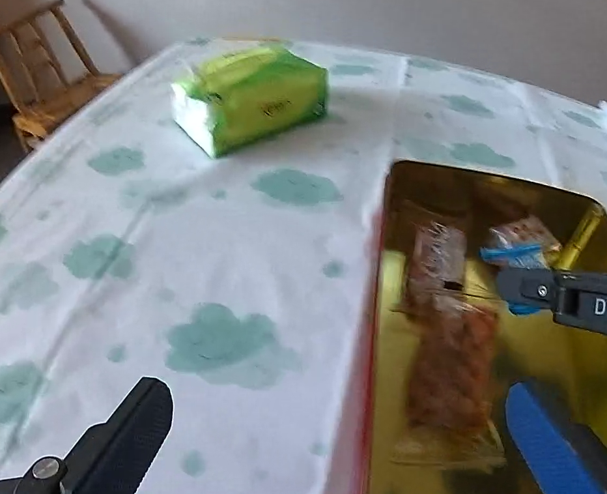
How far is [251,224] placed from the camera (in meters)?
0.297

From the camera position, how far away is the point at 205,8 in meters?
1.184

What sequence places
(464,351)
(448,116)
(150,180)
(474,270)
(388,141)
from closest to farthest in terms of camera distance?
1. (464,351)
2. (474,270)
3. (150,180)
4. (388,141)
5. (448,116)

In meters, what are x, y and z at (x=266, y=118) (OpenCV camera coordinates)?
(-0.035, -0.118, 0.358)

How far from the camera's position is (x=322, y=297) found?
252 millimetres

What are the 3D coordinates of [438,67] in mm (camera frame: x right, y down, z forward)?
(197, -273, 535)

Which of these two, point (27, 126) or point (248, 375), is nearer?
point (248, 375)

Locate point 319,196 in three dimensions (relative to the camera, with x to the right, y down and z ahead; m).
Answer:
(0.013, -0.040, 0.319)

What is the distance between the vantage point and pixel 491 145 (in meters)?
0.383

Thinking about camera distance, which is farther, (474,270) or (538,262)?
(474,270)

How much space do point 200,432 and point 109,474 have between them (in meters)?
0.132

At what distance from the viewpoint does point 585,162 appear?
0.378m

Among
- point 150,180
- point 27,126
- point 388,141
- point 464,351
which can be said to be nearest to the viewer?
point 464,351

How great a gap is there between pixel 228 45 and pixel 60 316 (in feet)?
1.662

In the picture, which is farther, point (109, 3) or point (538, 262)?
point (109, 3)

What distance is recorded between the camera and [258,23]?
118.8cm

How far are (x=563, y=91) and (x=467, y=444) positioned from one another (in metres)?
1.296

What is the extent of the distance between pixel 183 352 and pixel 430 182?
203 millimetres

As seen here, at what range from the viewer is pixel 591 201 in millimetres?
249

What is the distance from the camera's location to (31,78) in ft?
3.769

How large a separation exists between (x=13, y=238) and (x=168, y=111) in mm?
223

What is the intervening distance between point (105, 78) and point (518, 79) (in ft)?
4.808

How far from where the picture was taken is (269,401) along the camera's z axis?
20.5cm
